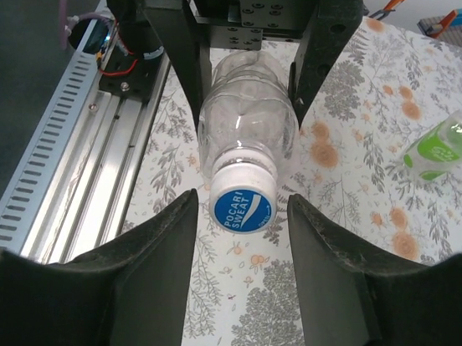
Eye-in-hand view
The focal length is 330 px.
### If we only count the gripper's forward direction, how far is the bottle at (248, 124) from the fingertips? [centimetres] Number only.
3.9

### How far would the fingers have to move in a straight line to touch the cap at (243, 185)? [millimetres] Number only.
18

